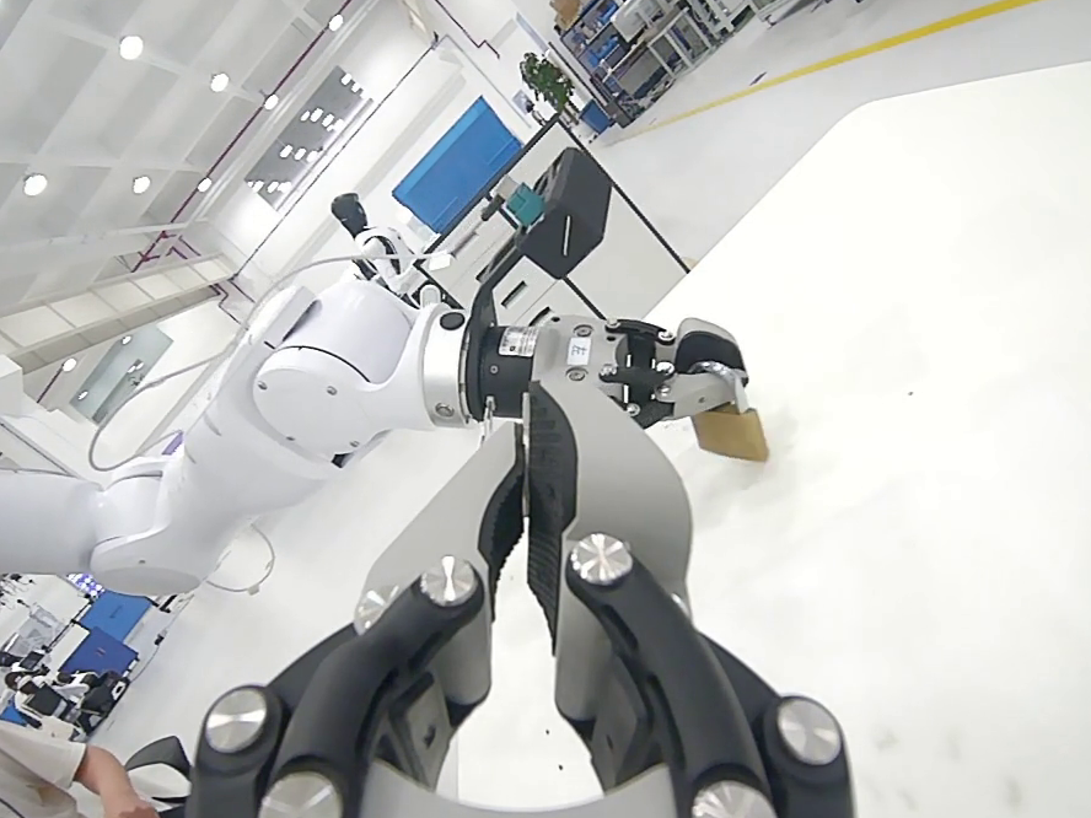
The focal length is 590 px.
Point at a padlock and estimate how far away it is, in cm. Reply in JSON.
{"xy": [732, 434], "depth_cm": 34.4}
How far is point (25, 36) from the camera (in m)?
3.332
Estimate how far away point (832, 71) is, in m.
2.981
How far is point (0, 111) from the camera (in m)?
3.569
